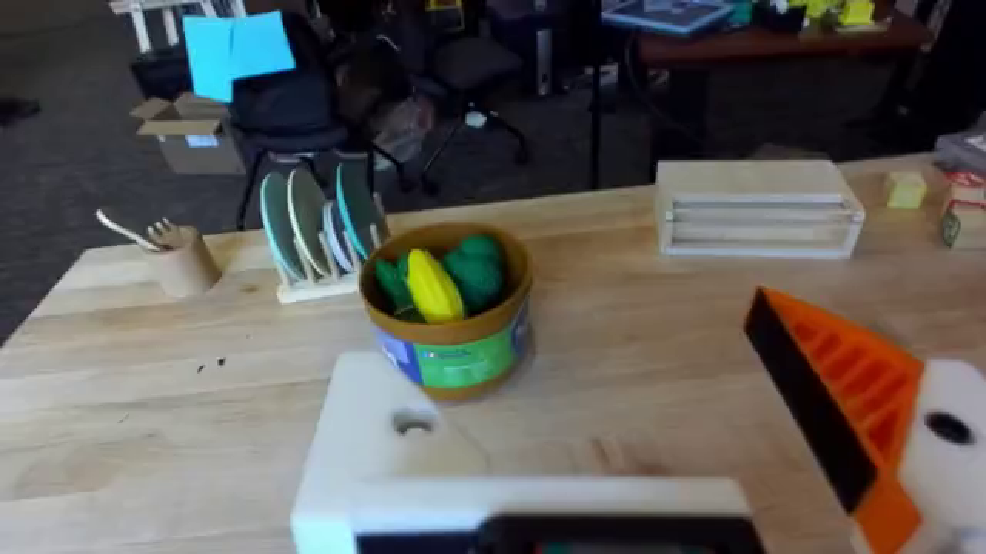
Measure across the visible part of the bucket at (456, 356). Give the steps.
True span ≈ 15.6 cm
Edges: (446, 223), (446, 399)
Apparent span = 399 - 223 = 176 px
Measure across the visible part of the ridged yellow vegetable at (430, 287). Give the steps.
True span ≈ 3.2 cm
Edges: (412, 295), (450, 279)
Apparent span = √((450 - 412)² + (295 - 279)²) = 41 px
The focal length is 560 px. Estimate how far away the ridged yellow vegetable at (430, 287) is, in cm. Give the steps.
Depth = focal length × true span / apparent span = 560 × 3.2 / 41 = 43.7 cm
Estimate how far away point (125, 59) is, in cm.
485.7
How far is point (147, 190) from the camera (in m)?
2.901
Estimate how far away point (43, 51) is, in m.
5.309
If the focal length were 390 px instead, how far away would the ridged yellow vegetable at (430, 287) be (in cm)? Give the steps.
Depth = focal length × true span / apparent span = 390 × 3.2 / 41 = 30.4 cm
